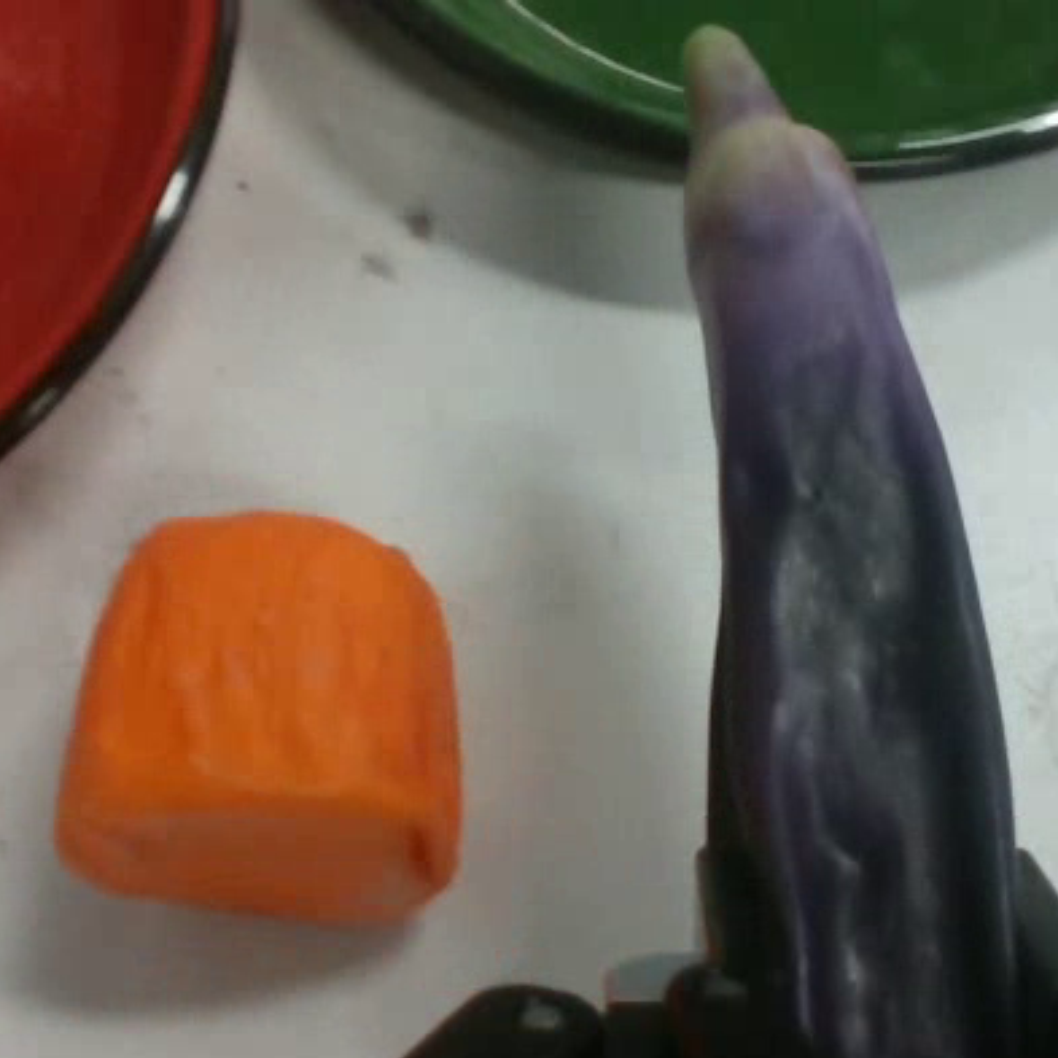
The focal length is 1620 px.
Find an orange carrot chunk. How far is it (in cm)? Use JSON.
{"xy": [265, 733], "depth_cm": 22.4}
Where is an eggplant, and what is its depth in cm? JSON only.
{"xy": [857, 733], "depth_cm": 16.5}
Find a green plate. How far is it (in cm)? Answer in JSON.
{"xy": [924, 87], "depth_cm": 30.3}
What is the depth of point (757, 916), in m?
0.160
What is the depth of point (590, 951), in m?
0.262
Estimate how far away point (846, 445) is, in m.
0.178
